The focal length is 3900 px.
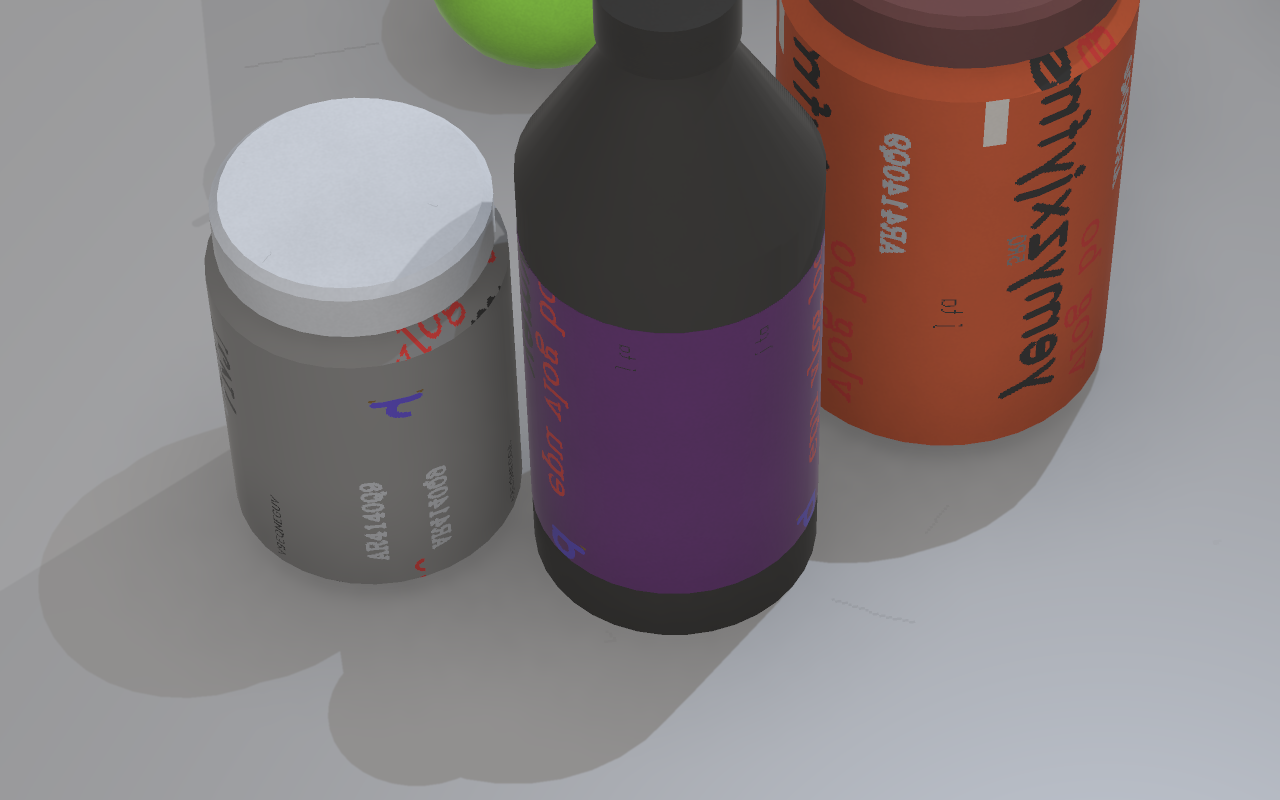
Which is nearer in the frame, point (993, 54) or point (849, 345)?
point (993, 54)

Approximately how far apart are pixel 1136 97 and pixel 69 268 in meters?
0.272

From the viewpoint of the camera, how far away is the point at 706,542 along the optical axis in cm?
85.7

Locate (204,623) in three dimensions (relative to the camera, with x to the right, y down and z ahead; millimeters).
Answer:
(-99, 51, 885)

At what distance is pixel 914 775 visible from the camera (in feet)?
2.802

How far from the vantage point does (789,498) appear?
34.01 inches

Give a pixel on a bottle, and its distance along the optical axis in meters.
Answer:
[672,321], 0.803 meters

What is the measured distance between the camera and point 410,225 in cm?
82.9

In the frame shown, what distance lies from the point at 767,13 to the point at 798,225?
225 mm

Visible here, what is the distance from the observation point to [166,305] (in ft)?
3.120

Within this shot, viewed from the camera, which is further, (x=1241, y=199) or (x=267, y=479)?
(x=1241, y=199)

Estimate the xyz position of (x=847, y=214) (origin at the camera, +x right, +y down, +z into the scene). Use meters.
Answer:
(0.046, -0.041, 0.863)

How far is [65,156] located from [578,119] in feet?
0.767

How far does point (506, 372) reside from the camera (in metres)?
0.866

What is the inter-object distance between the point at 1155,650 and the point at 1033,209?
104 millimetres

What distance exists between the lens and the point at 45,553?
90.0 cm

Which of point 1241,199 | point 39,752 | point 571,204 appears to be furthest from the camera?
point 1241,199

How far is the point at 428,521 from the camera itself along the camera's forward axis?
34.35 inches
